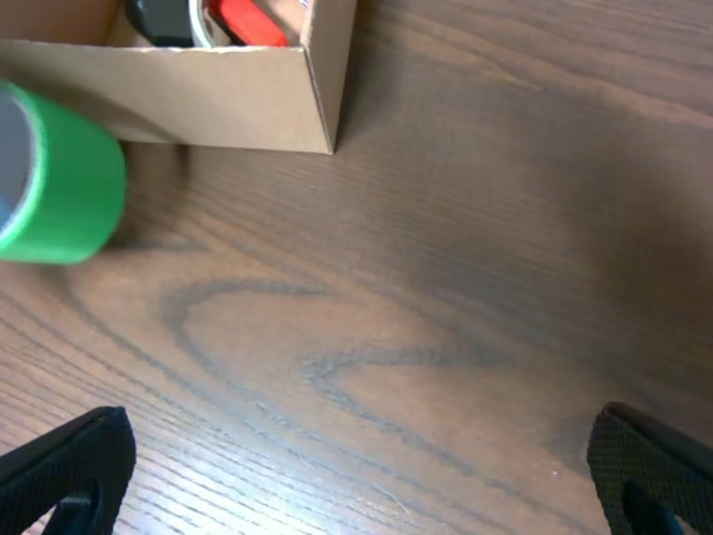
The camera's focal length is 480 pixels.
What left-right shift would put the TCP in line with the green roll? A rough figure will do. 17 centimeters to the left
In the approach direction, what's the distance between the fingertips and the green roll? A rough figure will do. 16 centimeters
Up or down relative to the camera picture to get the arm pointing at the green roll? up
